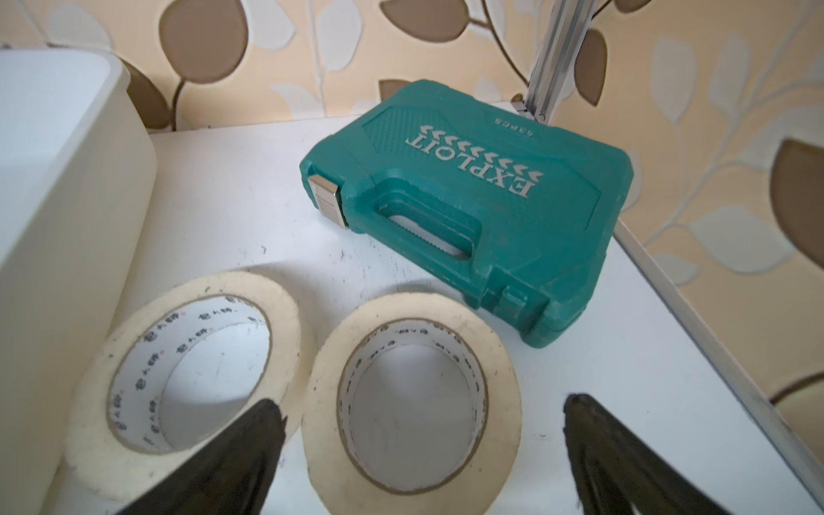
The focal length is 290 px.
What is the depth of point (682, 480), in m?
0.062
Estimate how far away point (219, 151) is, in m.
0.327
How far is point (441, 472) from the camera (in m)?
0.164
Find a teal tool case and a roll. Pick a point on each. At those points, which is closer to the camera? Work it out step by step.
Teal tool case: at (468, 196), depth ≈ 21.8 cm
Roll: at (501, 370), depth ≈ 16.1 cm
Compare the depths: 16.1 < 21.8
Closer to the camera: roll
